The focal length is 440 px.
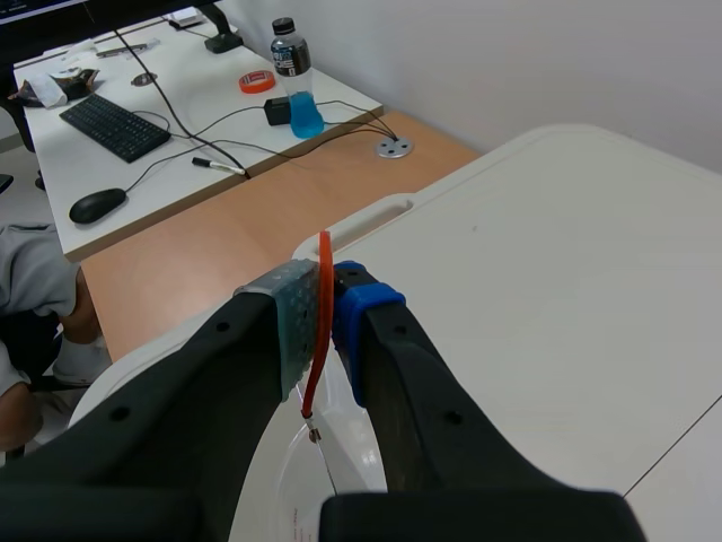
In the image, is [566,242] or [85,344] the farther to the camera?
[85,344]

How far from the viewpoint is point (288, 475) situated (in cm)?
18.0

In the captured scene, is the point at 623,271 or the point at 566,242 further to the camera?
the point at 566,242

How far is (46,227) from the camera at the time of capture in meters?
1.024

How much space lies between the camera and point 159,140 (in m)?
0.989

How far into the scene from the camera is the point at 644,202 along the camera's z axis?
0.375 metres

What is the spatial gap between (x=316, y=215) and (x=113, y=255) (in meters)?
0.361

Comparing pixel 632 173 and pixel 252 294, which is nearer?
pixel 252 294

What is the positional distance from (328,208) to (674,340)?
0.577 meters

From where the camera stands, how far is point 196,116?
106.4 centimetres

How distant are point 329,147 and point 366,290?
844 mm

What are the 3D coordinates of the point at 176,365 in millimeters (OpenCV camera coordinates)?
(-33, 17, 75)

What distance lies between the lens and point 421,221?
0.393m

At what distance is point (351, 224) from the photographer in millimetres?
414

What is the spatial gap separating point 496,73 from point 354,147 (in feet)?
1.015

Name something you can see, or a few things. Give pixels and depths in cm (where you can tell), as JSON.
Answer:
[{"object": "white table", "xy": [540, 260], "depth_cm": 34.8}, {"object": "bottle", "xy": [295, 80], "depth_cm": 85.6}, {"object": "orange handle", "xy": [324, 258]}, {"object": "keyboard", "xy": [116, 125], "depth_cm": 105.6}, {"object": "mouse", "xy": [94, 203], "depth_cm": 82.1}]

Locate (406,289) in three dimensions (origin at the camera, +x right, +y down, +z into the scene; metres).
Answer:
(0.031, 0.017, 0.344)

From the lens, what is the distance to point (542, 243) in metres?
0.360
